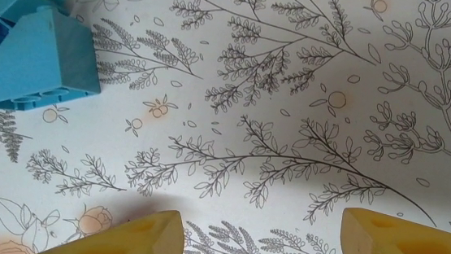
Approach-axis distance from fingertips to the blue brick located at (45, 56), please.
7.4 cm
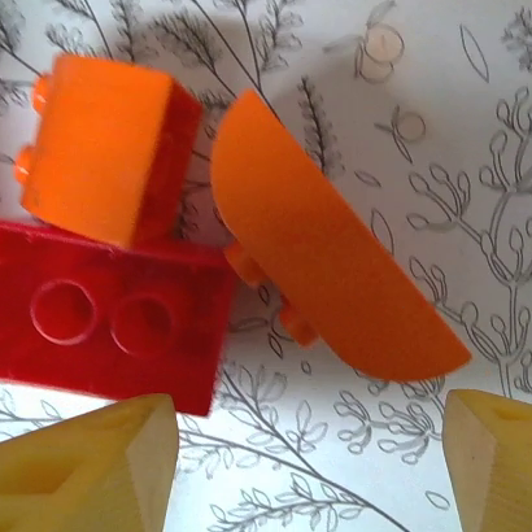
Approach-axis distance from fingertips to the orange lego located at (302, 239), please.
1.1 cm
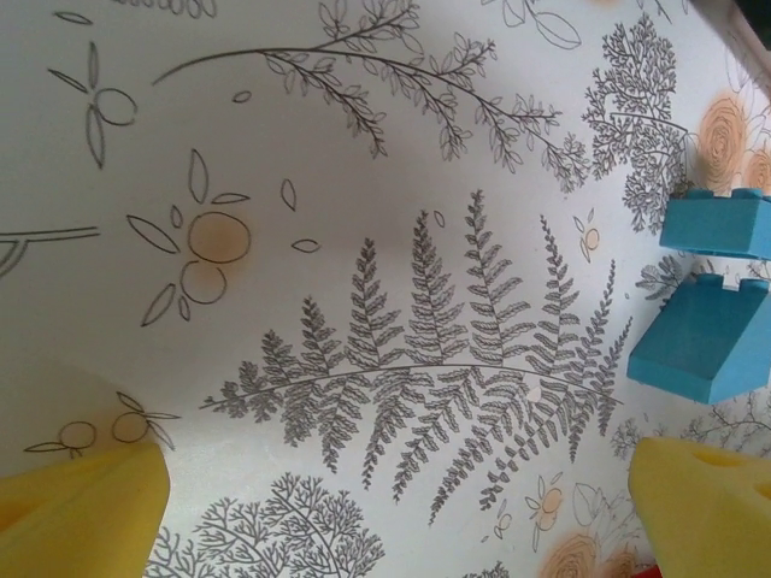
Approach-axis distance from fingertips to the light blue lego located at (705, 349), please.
7.7 cm
